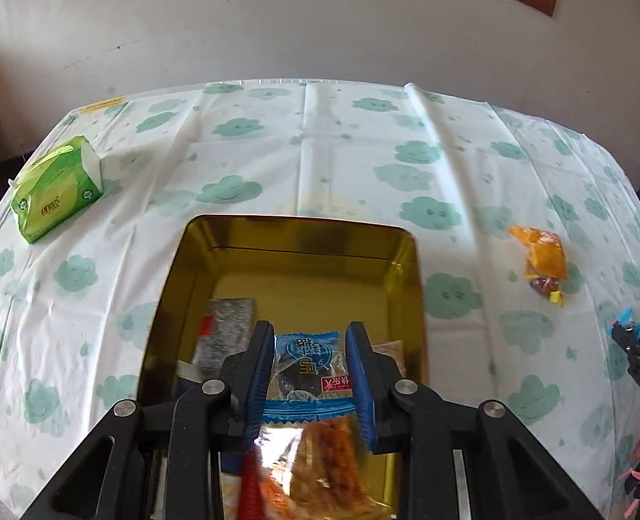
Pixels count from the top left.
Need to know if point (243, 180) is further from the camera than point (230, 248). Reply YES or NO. YES.
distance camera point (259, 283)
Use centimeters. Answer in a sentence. Point (259, 283) has a depth from the camera of 24.5 cm.
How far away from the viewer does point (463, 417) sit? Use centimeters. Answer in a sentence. The estimated depth of point (463, 417) from the camera is 6.4 cm.
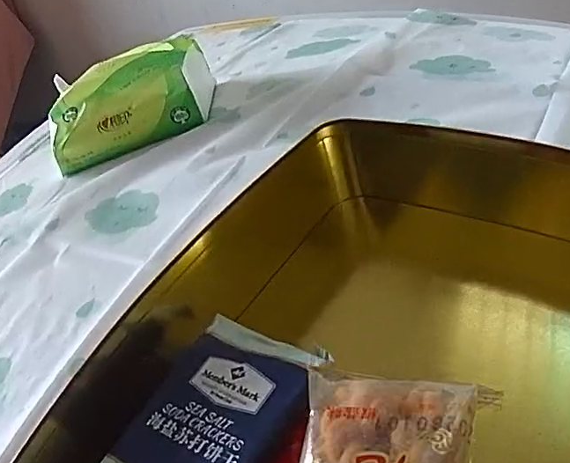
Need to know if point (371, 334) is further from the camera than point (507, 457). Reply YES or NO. YES.
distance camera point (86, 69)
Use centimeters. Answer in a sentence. Point (86, 69) has a depth from the camera of 205.4 cm.
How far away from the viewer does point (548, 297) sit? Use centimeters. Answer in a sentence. The estimated depth of point (548, 297) from the camera is 20.4 cm.
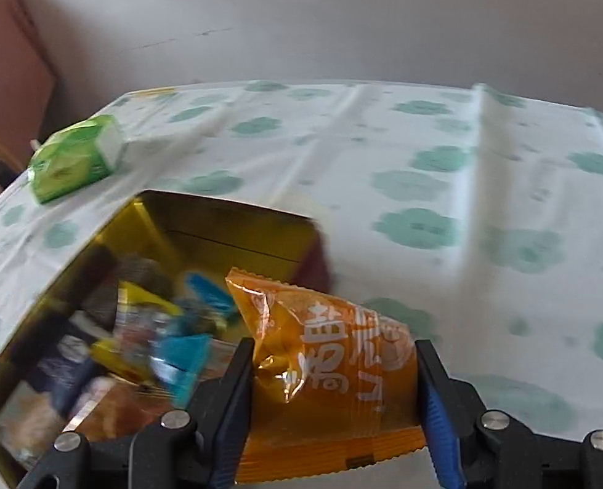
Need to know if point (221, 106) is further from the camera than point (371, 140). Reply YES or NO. YES.
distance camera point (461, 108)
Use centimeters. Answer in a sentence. Point (461, 108) has a depth from the camera of 40.3 cm.
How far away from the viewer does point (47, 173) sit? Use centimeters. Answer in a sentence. The estimated depth of point (47, 173) from the camera is 42.3 cm.
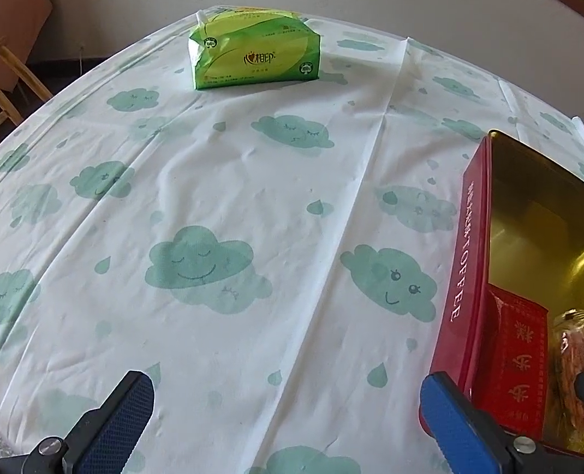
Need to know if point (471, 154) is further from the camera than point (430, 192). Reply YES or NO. YES.
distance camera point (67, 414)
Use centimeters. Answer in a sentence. Point (67, 414) has a depth from the camera of 13.6 cm.
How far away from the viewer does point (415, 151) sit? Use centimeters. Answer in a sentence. The estimated depth of point (415, 151) from the camera is 28.1 cm.
